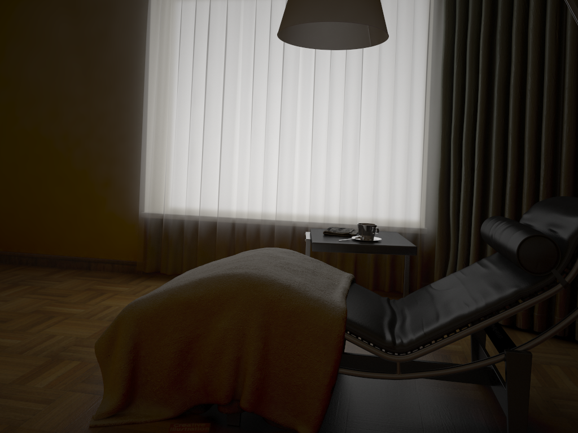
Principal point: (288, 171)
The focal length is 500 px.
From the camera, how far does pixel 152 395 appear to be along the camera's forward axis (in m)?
1.73

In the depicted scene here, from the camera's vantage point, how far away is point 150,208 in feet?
12.1

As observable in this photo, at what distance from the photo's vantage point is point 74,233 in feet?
12.8

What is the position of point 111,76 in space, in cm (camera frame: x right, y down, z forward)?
(-137, -73, 385)

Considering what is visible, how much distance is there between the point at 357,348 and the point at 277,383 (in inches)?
34.9

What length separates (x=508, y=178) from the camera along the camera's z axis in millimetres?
2827

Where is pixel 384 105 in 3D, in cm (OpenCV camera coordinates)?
(65, -45, 341)

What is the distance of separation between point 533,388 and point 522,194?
1145 mm

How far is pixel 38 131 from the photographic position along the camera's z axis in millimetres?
3964

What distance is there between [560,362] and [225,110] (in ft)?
8.24

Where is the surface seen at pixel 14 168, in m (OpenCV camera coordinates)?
(-2.20, -0.02, 4.00)

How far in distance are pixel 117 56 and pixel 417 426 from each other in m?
3.28

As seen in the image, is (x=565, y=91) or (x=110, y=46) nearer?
(x=565, y=91)

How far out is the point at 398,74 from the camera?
3.38 m

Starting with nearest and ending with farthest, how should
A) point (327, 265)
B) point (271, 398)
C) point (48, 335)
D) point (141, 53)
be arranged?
1. point (271, 398)
2. point (327, 265)
3. point (48, 335)
4. point (141, 53)

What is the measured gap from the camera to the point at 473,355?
2122mm

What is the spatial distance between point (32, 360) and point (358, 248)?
1520mm

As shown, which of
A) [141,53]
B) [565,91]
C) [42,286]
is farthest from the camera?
[141,53]

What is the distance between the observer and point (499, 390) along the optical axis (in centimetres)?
171

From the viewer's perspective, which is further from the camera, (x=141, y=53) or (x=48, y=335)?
(x=141, y=53)

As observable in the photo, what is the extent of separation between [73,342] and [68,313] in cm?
48

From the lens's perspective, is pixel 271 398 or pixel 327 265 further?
pixel 327 265

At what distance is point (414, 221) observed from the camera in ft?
11.1
